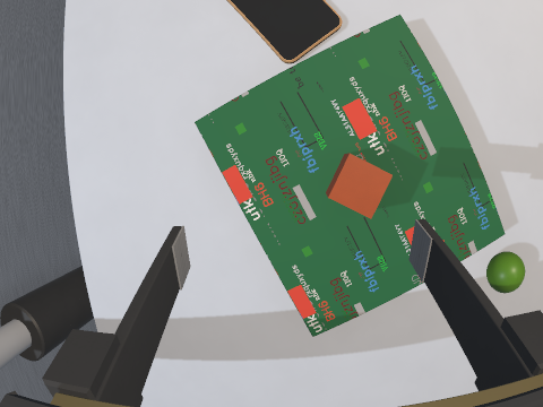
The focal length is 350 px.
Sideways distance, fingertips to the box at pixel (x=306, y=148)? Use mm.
Estimate: 14 mm to the right.

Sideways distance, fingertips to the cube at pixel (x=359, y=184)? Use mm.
Estimate: 51 mm to the right.

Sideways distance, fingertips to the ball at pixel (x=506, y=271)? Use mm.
Estimate: 213 mm to the right.

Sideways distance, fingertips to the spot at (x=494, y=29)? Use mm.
Estimate: 221 mm to the right.

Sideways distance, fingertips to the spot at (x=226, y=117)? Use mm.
Estimate: 55 mm to the left.

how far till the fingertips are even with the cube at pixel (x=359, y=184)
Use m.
Around 0.107 m forward.

